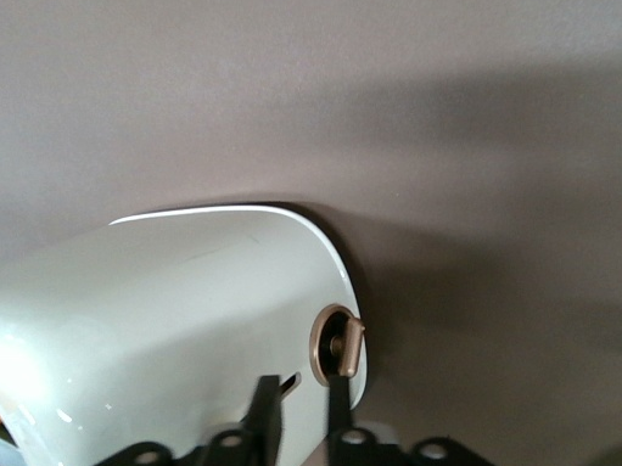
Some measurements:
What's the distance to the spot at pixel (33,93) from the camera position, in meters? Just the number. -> 0.404
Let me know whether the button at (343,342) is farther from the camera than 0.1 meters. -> yes
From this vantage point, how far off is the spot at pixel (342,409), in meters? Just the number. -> 0.129
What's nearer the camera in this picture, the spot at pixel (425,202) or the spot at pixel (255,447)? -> spot at pixel (255,447)
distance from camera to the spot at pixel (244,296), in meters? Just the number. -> 0.205
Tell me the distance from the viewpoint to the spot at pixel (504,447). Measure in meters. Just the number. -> 0.248
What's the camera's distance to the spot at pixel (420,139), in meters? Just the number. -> 0.224
